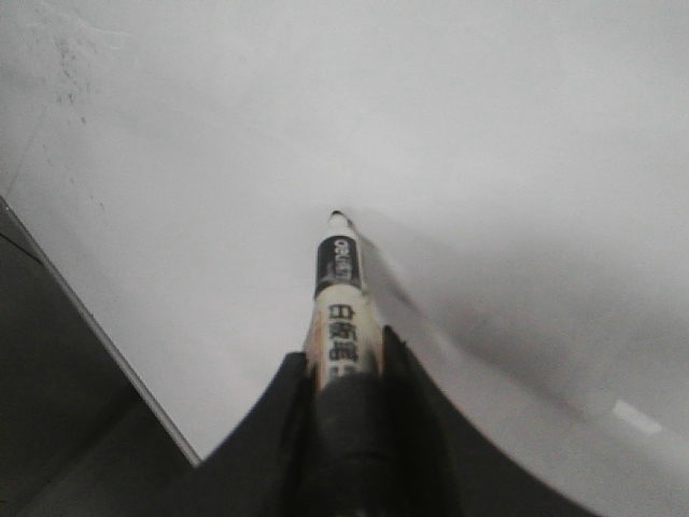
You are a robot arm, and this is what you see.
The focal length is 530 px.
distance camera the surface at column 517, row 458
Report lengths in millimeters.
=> approx. 181 millimeters
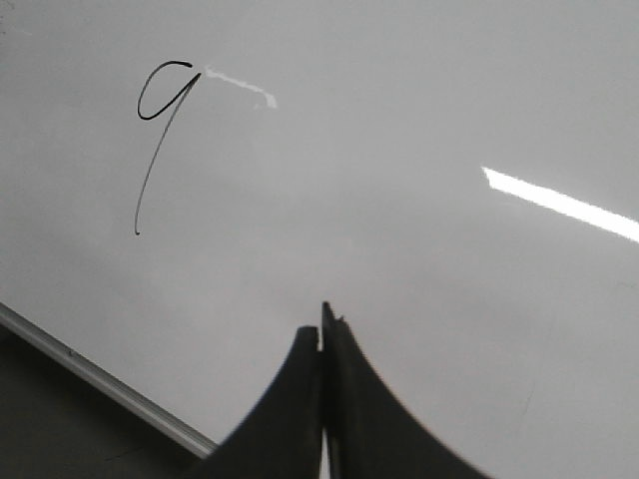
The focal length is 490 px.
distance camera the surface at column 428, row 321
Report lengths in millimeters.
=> approx. 343 millimeters
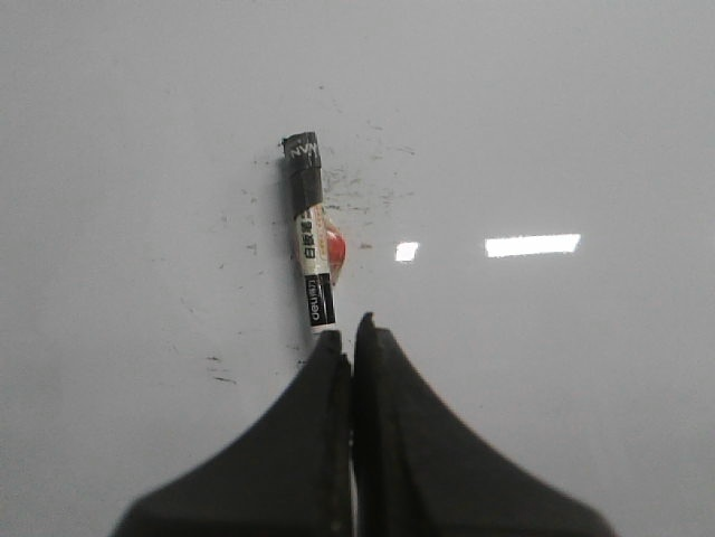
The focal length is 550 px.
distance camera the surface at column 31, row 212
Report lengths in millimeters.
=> approx. 331 millimeters
